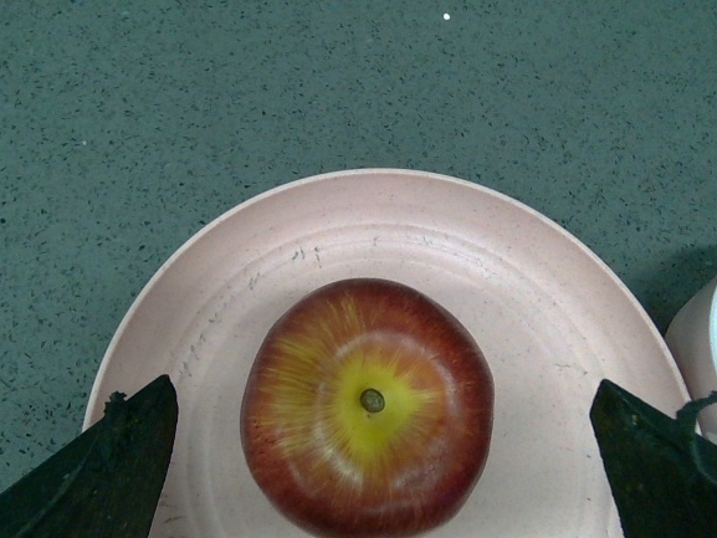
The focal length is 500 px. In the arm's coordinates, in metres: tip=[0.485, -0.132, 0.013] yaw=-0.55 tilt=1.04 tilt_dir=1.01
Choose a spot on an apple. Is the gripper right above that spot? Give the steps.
Apple: pixel (367, 410)
Spot straight below the gripper: (367, 437)
Error right in the picture: about -0.001 m
Error up in the picture: about 0.007 m
Picture right, in the arm's axes = (cos(yaw), sin(yaw)) = (cos(-0.55), sin(-0.55)) = (0.853, -0.523)
Picture up, in the arm's axes = (-sin(yaw), cos(yaw)) = (0.523, 0.853)
Move = error right * picture right + error up * picture up = -0.001 * (0.853, -0.523) + 0.007 * (0.523, 0.853) = (0.003, 0.006) m
Target = tip + move = (0.485, -0.132) + (0.003, 0.006) = (0.488, -0.126) m
Length of the move = sqrt(0.003^2 + 0.006^2) = 0.007 m
Lined up (within 0.02 m)? 0.007 < 0.02, so yes
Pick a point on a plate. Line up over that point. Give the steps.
Plate: pixel (533, 312)
Spot straight below the gripper: (367, 437)
Error right in the picture: about 0.080 m
Error up in the picture: about 0.072 m
Picture right, in the arm's axes = (cos(yaw), sin(yaw)) = (cos(-0.55), sin(-0.55)) = (0.853, -0.523)
Picture up, in the arm's axes = (-sin(yaw), cos(yaw)) = (0.523, 0.853)
Move = error right * picture right + error up * picture up = 0.080 * (0.853, -0.523) + 0.072 * (0.523, 0.853) = (0.106, 0.020) m
Target = tip + move = (0.485, -0.132) + (0.106, 0.020) = (0.591, -0.112) m
Length of the move = sqrt(0.106^2 + 0.020^2) = 0.108 m
Already lined up (within 0.02 m)? 0.108 >= 0.02, so no
